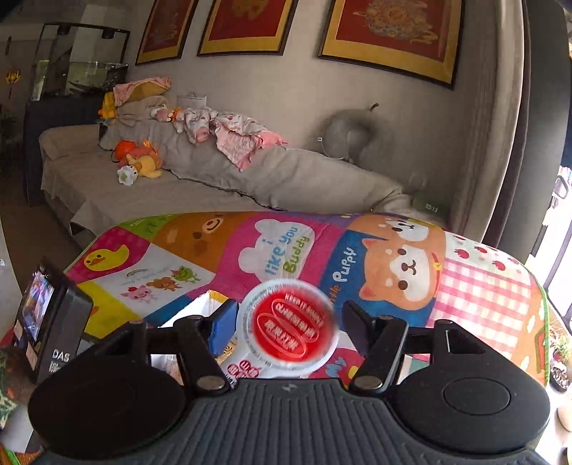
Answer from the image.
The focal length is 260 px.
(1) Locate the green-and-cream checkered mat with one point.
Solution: I don't see any green-and-cream checkered mat in this image.
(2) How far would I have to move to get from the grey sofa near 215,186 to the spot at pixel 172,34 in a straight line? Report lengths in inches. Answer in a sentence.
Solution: In the real scene, the grey sofa near 215,186 and the spot at pixel 172,34 are separated by 59.7 inches, point to point.
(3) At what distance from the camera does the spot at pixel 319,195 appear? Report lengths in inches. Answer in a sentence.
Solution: Measured from the camera, the spot at pixel 319,195 is 42.6 inches away.
